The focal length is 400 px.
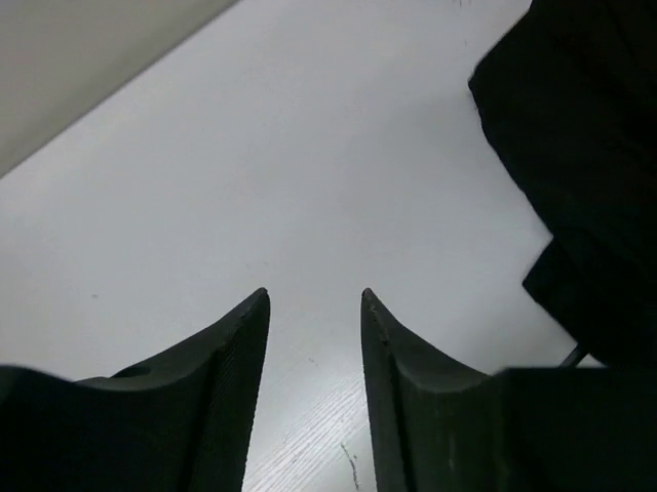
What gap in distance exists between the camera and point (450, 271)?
43.4 cm

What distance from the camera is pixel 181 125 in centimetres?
58.5

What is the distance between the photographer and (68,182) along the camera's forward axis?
579 millimetres

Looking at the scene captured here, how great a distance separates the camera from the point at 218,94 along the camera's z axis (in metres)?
0.60

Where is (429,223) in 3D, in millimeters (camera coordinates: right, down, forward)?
(115, -30, 459)

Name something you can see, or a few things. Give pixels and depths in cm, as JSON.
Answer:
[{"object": "skirt", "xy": [585, 154], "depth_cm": 44.9}]

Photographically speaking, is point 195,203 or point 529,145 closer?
point 529,145

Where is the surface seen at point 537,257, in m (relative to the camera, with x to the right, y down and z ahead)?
(0.221, 0.008, 0.424)

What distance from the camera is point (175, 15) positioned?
0.64m

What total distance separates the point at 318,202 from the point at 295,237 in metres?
0.05

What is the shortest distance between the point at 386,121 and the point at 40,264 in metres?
0.49

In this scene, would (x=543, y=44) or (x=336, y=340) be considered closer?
(x=336, y=340)

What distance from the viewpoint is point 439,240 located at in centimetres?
45.0

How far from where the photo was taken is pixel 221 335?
3.88 inches

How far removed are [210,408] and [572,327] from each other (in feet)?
1.33

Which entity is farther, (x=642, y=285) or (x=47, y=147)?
(x=47, y=147)

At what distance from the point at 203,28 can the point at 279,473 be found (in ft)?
2.19

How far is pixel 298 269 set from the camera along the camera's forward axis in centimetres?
46.4
